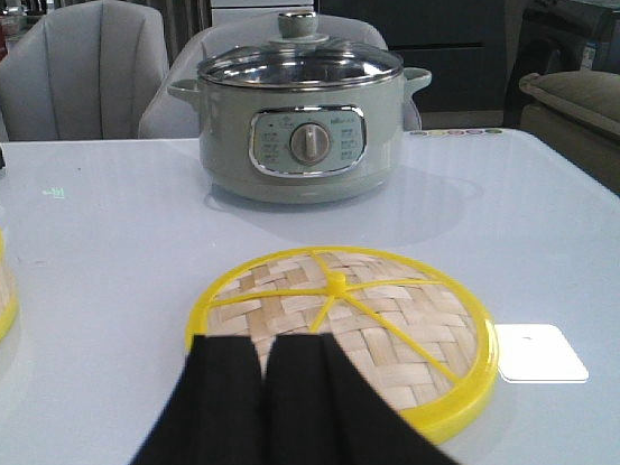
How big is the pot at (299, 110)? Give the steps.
Real size ≈ 25.7 cm
Edges: (198, 65), (394, 164)
Apparent size = √((394 − 198)² + (164 − 65)²) = 220 px
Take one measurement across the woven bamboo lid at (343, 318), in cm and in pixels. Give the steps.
Real size ≈ 21.5 cm
Edges: (227, 273), (494, 378)
Apparent size = √((494 − 227)² + (378 − 273)²) = 287 px
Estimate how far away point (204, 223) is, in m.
0.598
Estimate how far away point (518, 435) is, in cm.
32.5
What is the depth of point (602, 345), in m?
0.394
